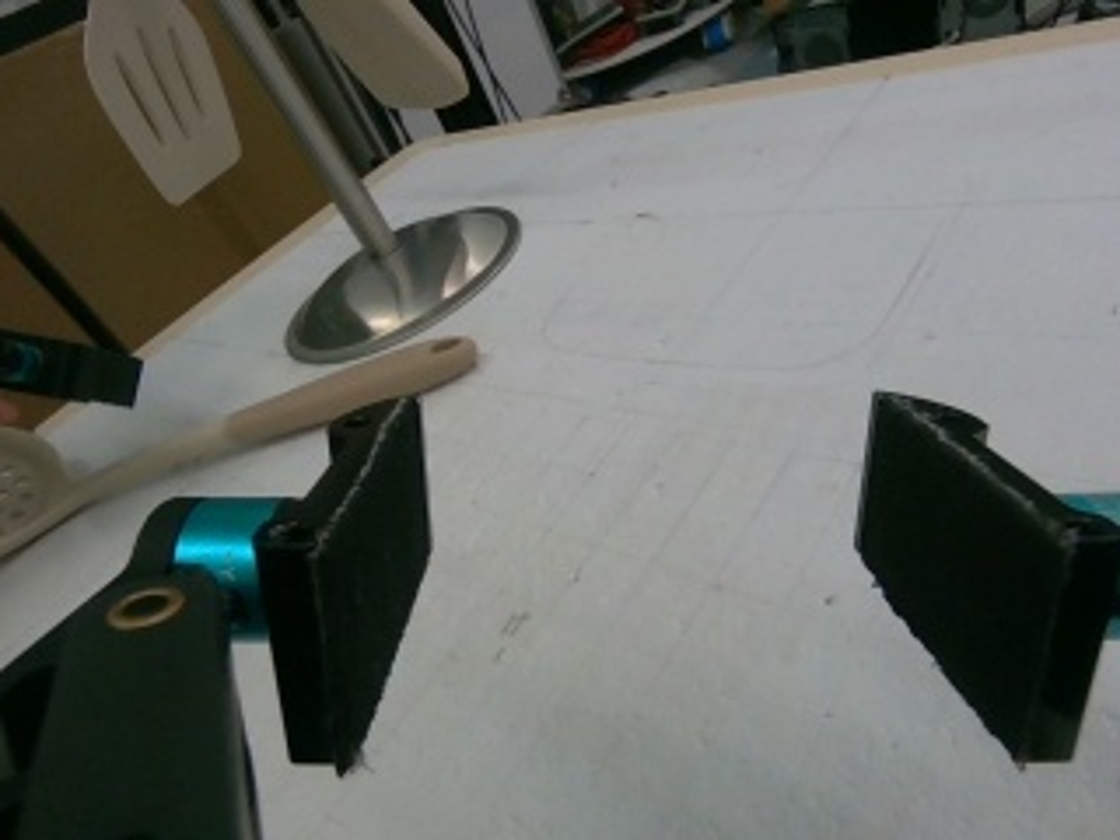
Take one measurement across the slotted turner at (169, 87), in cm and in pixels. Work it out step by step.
Actual span ≈ 6.1 cm
Endpoints: (108, 115), (216, 66)
Span in pixels = sqrt((216 - 108)^2 + (115 - 66)^2) = 119 px
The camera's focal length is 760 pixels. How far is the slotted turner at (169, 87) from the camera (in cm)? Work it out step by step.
Depth = focal length * actual span / span in pixels = 760 * 6.1 / 119 = 39.0 cm
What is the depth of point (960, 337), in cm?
22.3
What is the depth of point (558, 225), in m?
0.406
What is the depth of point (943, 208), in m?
0.277
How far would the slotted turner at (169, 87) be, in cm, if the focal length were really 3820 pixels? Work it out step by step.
Depth = focal length * actual span / span in pixels = 3820 * 6.1 / 119 = 195.8 cm
